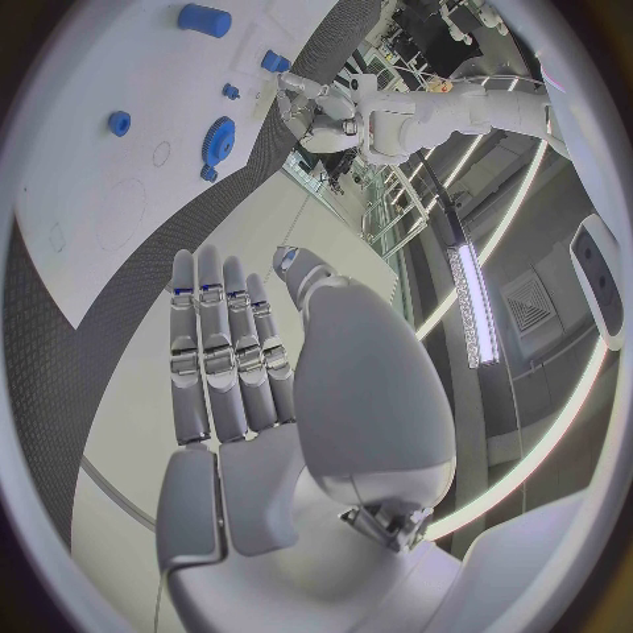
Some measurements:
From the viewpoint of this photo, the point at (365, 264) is 131.7cm away.
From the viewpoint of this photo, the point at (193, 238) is 31.9cm away.
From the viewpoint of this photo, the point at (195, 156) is 17.1cm away.
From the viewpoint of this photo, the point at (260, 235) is 116.1cm away.
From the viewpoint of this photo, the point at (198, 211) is 28.0cm away.
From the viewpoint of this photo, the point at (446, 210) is 56.3cm away.
